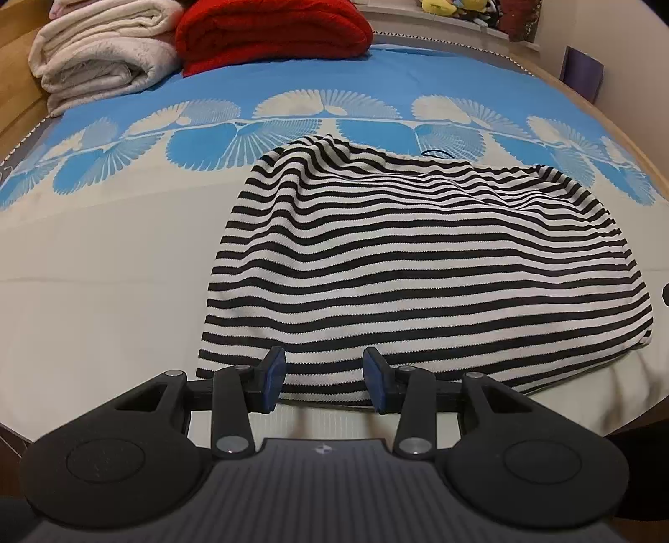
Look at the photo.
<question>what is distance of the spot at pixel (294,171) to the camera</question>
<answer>280 mm</answer>
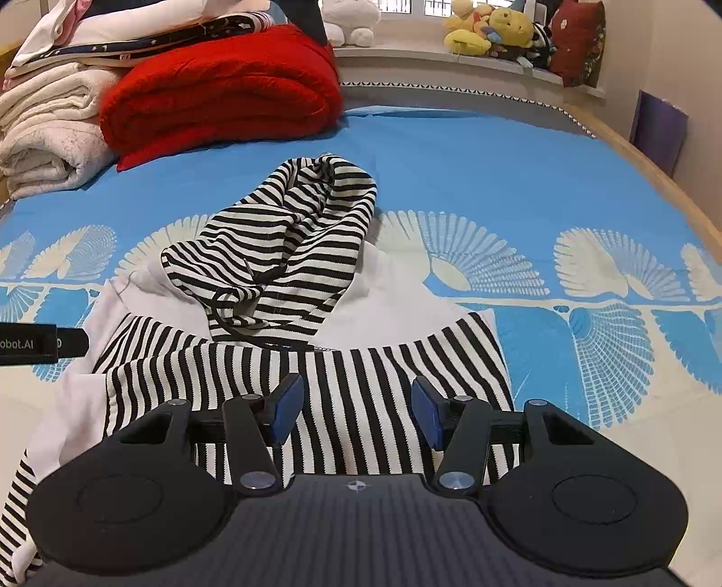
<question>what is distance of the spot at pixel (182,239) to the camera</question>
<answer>437 mm</answer>
